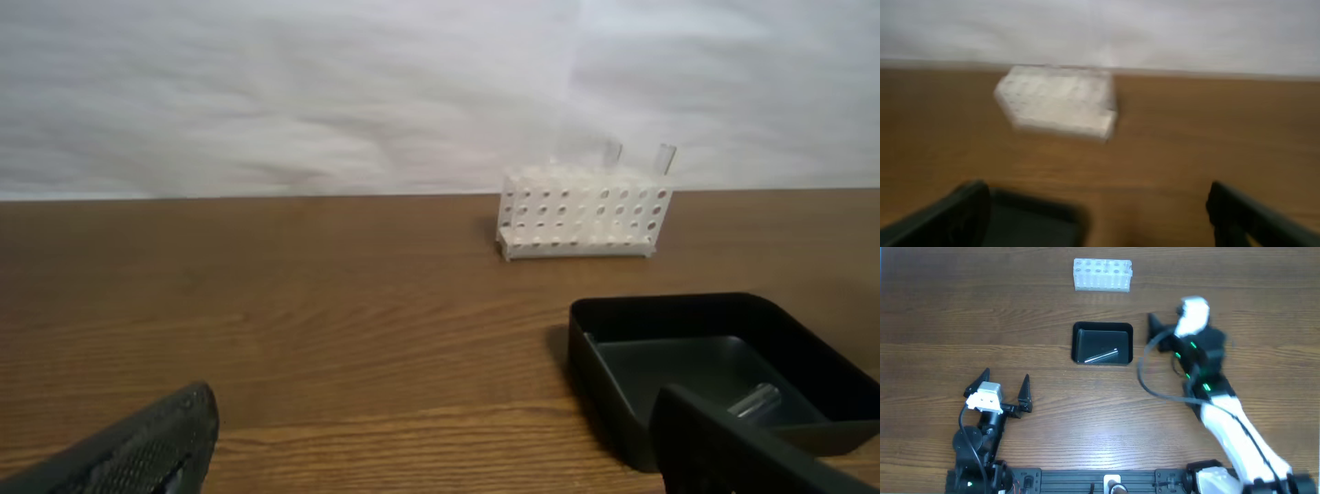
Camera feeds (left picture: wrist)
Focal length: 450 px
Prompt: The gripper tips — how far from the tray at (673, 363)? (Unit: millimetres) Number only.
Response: 339

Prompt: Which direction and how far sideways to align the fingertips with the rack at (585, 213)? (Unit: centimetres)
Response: right 14.4

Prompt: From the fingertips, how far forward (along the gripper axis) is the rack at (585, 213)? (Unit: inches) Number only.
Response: 15.4

